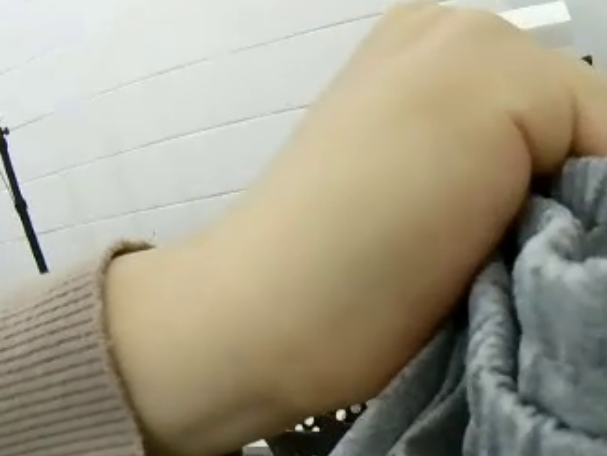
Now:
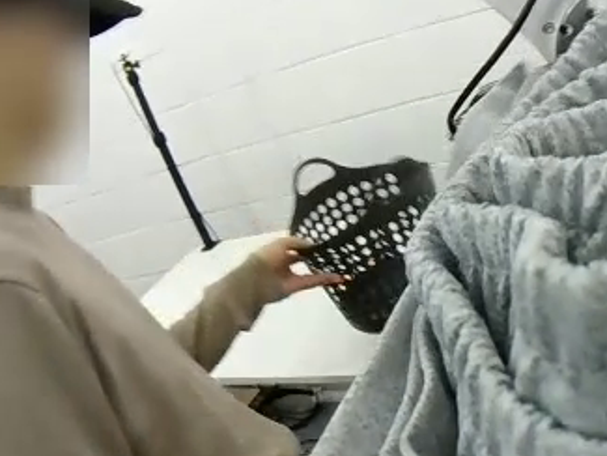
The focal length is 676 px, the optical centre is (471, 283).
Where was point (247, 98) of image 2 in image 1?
[111, 171]
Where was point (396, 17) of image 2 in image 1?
[249, 103]
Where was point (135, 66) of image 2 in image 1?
[4, 132]
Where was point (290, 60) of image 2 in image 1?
[151, 138]
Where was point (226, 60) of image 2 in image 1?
[94, 133]
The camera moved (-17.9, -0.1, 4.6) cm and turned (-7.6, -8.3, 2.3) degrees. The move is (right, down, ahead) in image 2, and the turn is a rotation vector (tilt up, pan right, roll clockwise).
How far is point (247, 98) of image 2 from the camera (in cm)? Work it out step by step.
In image 1: (111, 171)
Lens distortion: too large to triangulate
Depth by eye ≈ 186.6 cm
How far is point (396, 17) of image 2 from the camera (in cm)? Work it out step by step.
In image 1: (249, 103)
Lens distortion: too large to triangulate
Depth by eye ≈ 164.3 cm
